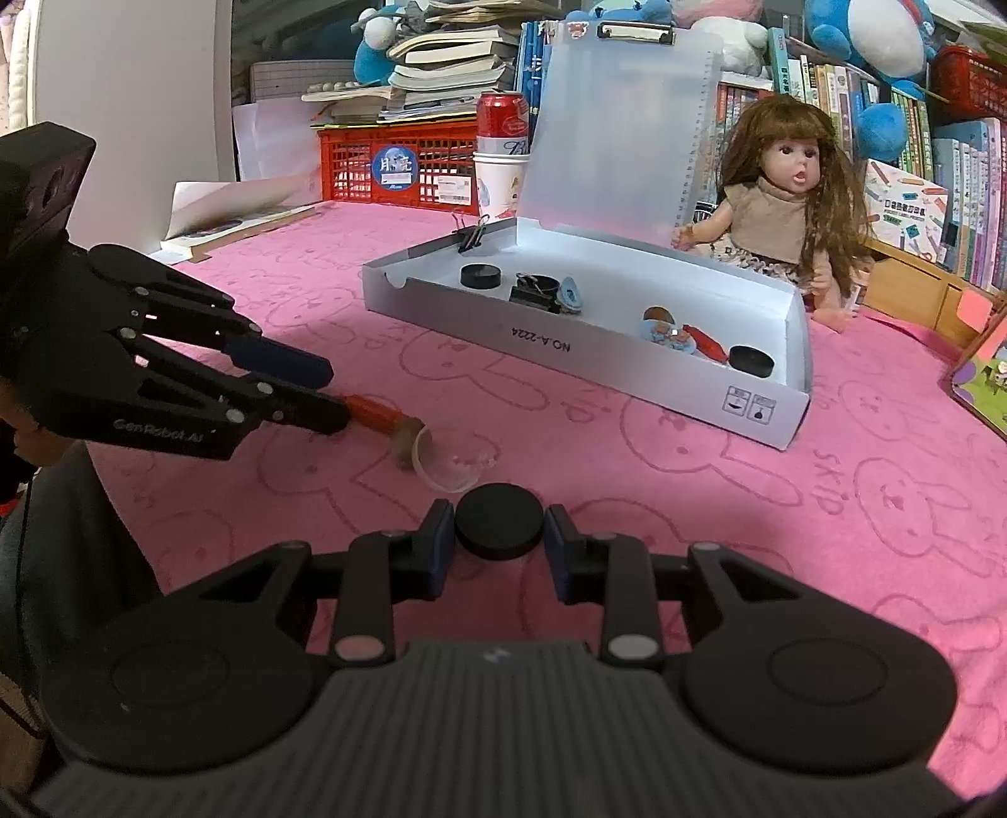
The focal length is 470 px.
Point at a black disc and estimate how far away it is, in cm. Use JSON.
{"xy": [499, 526], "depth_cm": 14.8}
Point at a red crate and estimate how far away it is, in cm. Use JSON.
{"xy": [403, 161], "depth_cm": 67.9}
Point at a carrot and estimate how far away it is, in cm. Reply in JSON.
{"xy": [375, 411], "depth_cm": 21.6}
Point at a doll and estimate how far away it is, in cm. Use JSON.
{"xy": [780, 214], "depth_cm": 40.0}
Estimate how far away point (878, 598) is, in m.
0.136
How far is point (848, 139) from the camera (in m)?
0.397
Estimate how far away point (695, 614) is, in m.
0.075
